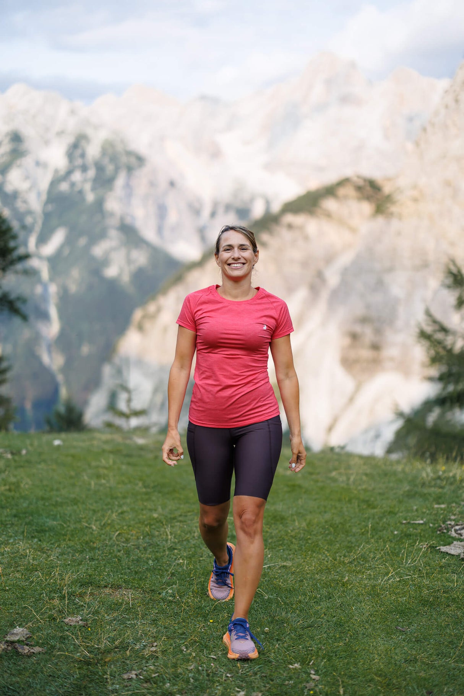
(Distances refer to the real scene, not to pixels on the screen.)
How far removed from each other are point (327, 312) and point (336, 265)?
961cm

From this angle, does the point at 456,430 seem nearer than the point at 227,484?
No

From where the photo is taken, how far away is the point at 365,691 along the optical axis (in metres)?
3.05

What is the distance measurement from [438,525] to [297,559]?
1.57 m

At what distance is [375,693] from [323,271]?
194ft

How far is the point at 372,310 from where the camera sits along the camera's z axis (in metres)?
49.5

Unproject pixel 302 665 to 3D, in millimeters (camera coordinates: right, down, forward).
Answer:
(382, 1723, 3303)

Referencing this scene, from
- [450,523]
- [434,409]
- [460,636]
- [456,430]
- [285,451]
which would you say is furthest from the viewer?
[434,409]

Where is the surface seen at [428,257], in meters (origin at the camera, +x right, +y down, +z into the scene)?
(15.00, -6.95, 46.59)

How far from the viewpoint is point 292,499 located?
22.3 ft

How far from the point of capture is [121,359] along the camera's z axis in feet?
221

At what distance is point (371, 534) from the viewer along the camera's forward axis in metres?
5.48

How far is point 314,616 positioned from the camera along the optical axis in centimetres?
389

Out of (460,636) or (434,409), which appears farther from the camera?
(434,409)

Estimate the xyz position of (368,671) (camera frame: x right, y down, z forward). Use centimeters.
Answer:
(73, 172, 323)

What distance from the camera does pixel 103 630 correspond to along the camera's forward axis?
3.66 metres

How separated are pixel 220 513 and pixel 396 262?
47.5 meters

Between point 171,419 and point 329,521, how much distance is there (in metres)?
2.83

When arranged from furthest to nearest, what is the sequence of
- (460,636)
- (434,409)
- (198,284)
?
(198,284) → (434,409) → (460,636)

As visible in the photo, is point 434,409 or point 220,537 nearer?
point 220,537

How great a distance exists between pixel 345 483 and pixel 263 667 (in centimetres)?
440

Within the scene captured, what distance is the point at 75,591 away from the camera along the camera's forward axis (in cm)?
418

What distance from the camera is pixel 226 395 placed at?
3.61 meters
